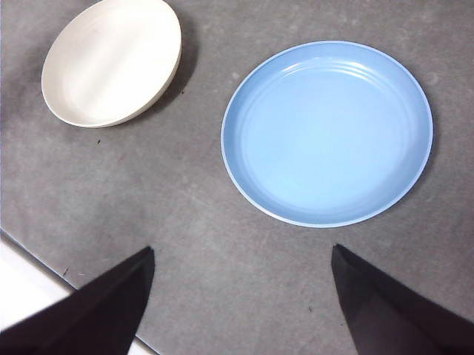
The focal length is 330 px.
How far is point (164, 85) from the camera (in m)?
0.388
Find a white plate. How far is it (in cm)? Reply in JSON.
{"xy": [111, 63], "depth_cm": 45.0}
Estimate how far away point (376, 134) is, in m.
0.331
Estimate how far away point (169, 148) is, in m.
0.392
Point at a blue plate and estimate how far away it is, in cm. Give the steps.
Position in the image: (326, 136)
Edge pixels: (221, 134), (432, 134)
Apparent size = 432 - 221 = 211 px
Physical size ≈ 20.0 cm
Depth = focal length * physical size / apparent size = 330 * 20.0 / 211 = 31.3 cm
